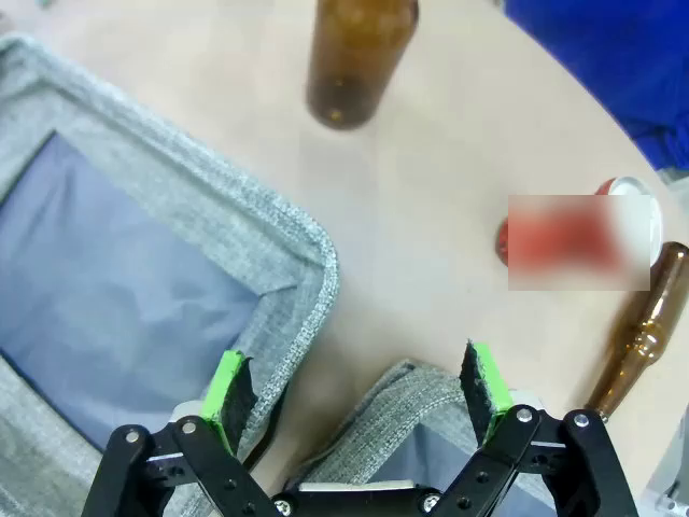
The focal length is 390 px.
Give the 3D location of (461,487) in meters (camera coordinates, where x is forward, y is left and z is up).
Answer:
(0.072, -0.024, -0.047)

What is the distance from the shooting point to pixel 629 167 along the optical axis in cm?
32.0

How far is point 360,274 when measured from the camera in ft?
0.88

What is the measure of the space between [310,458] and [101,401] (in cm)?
15.3

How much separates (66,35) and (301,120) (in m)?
0.25

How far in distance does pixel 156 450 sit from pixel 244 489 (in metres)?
0.03

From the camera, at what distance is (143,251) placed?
0.24m

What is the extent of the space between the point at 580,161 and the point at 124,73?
40.3 cm

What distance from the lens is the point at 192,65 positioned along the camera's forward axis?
0.26 meters

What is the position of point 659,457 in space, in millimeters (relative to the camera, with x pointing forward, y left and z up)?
(299, -352, -213)

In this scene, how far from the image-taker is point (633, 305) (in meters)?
0.30

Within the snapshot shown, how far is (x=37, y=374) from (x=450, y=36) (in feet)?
1.44

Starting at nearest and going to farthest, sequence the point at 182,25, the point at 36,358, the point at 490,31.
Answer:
the point at 36,358 < the point at 182,25 < the point at 490,31

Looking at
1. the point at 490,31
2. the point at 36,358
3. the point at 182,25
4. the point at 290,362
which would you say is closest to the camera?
the point at 290,362

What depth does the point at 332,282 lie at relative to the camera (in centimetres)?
16.8

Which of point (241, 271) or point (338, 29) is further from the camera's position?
point (241, 271)

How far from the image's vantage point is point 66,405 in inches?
8.70

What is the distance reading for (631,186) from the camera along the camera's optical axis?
0.567ft

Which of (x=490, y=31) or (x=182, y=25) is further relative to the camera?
(x=490, y=31)

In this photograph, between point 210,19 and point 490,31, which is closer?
point 210,19

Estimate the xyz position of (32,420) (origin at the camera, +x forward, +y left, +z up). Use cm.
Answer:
(19.7, 21.9, -10.8)

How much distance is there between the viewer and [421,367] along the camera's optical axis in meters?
0.26

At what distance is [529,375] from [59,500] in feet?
1.12
